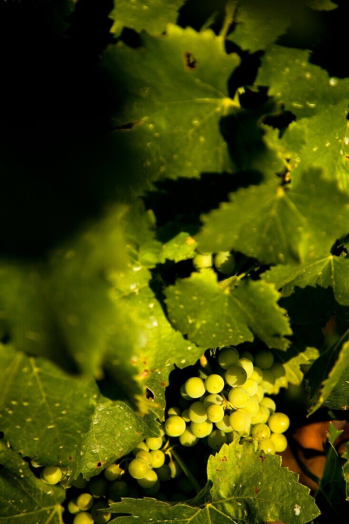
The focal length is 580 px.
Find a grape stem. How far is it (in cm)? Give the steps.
Position in the image: (186, 471)
Edge pixels: (172, 449), (200, 491)
Apparent size = √((200 − 172)² + (491 − 449)²) = 50 px
True size ≈ 4.5 cm
Depth = focal length × true size / apparent size = 580 × 4.5 / 50 = 52.2 cm
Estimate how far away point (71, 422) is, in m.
0.414
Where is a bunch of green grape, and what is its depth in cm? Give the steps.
Position in the image: (231, 406)
Edge pixels: (165, 423), (269, 397)
Apparent size = √((269 − 165)² + (423 − 397)²) = 107 px
True size ≈ 9.4 cm
Depth = focal length × true size / apparent size = 580 × 9.4 / 107 = 51.0 cm
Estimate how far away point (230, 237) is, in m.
0.370
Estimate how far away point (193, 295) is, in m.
0.404
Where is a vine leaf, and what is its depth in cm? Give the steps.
Position in the image: (227, 312)
Edge pixels: (166, 300), (288, 324)
Apparent size = √((288 − 166)² + (324 − 300)²) = 124 px
True size ≈ 8.8 cm
Depth = focal length × true size / apparent size = 580 × 8.8 / 124 = 41.2 cm
